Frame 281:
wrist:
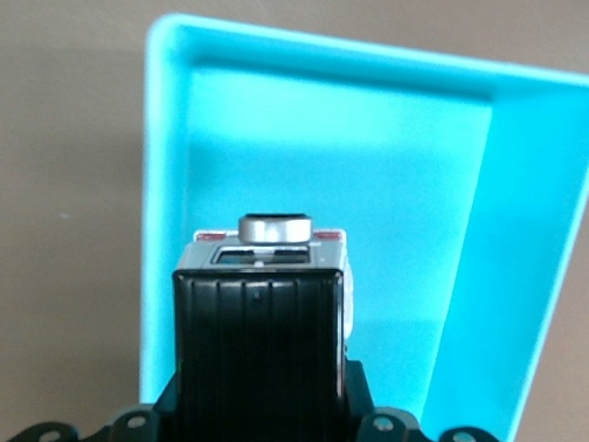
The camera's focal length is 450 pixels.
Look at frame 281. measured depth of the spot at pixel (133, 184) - 12.4 inches
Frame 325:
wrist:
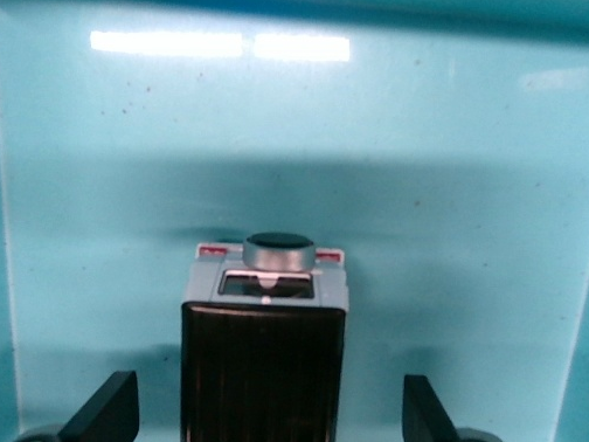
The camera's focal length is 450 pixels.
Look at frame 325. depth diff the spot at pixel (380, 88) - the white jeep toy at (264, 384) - 1.5 inches
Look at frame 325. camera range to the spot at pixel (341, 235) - 6.5 inches
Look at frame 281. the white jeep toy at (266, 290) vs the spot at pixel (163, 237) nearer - The white jeep toy at (266, 290)
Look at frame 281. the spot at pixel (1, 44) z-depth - 11.0 inches
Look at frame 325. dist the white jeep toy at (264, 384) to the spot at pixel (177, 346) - 2.6 inches
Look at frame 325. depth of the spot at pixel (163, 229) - 6.4 inches
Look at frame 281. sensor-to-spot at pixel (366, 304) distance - 14.4 inches
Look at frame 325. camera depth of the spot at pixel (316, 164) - 6.3 inches
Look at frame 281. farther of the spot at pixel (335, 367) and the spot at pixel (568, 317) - The spot at pixel (568, 317)
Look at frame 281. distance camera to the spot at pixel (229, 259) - 4.9 inches
